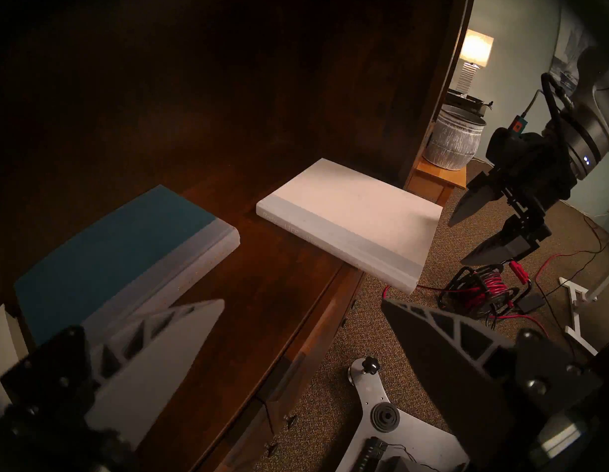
Need the closer of the point at x=213, y=415 and the grey-blue spine strip @ x=342, y=239 to the camera.

The closer one is the point at x=213, y=415.

The blue book @ x=122, y=238 — depth (m)?

Close to 0.26m.

Based on this photo, what's the distance between the grey-blue spine strip @ x=342, y=239 and the blue book @ x=122, y=238 (m)?

~0.27m

Which is farther out, the point at x=427, y=289 or the point at x=358, y=33?

That's the point at x=427, y=289.

